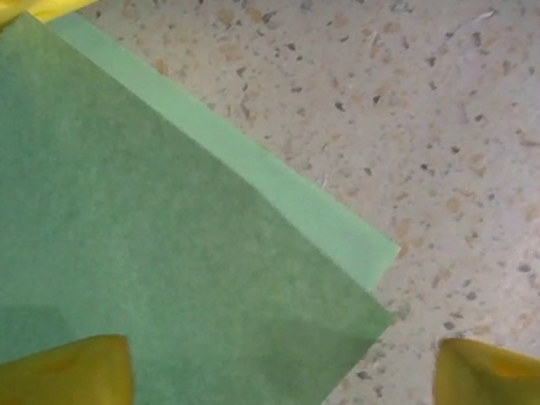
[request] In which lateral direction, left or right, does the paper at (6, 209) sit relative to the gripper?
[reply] left
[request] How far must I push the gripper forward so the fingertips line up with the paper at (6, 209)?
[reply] around 3.9 centimeters
